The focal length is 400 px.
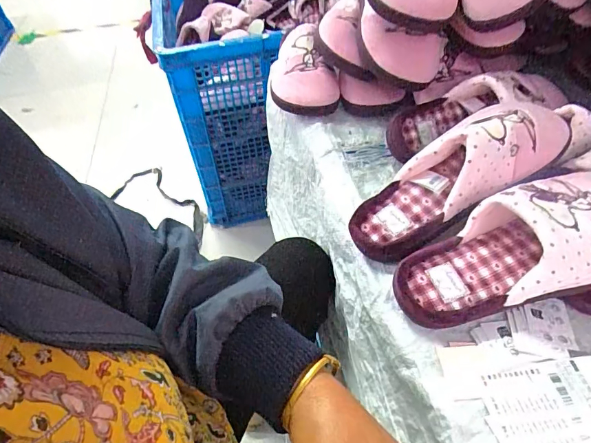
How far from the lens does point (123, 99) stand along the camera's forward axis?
155.8cm

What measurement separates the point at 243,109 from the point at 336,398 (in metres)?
0.741

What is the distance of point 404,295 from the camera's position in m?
0.382

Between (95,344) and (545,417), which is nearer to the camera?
(95,344)

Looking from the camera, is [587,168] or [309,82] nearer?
[587,168]

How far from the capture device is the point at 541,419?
32.7 cm

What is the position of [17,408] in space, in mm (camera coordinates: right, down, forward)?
(-108, 73, 149)

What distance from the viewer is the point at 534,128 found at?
40.7cm

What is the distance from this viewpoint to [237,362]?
305 mm

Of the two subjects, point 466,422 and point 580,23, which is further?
point 580,23

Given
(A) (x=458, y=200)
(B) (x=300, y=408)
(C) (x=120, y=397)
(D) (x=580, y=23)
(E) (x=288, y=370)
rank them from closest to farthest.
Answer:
(C) (x=120, y=397) < (B) (x=300, y=408) < (E) (x=288, y=370) < (A) (x=458, y=200) < (D) (x=580, y=23)

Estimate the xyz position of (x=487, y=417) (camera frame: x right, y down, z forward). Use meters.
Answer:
(0.151, 0.155, 0.329)

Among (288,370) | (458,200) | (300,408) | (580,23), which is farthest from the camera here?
(580,23)

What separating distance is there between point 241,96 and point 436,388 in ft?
2.318

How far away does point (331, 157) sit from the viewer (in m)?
0.536

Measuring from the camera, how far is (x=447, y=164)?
45.0 centimetres

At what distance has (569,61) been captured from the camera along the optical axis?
600 mm

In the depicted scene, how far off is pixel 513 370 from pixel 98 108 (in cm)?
181.5

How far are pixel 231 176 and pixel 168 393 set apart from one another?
81.0cm

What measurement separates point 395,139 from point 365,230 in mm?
158

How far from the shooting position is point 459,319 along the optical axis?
0.366 meters

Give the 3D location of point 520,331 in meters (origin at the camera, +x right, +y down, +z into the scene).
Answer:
(0.201, 0.099, 0.375)

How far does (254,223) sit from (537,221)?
870mm
